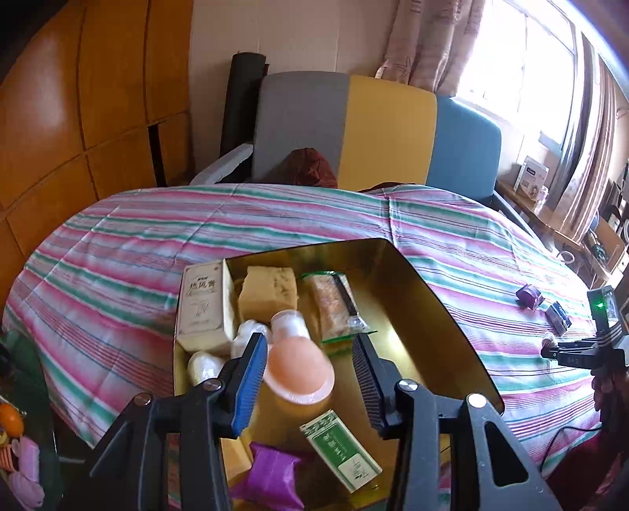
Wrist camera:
camera depth of the spot at column 377, row 236: 42 centimeters
far object the gold box at pixel column 444, row 318 vs the purple packet at pixel column 271, row 478: the gold box
the spot at column 398, row 86 observed depth: 72 centimeters
nearer to lens (the spot at column 498, row 194 / the peach bottle at pixel column 297, row 364): the peach bottle at pixel column 297, row 364
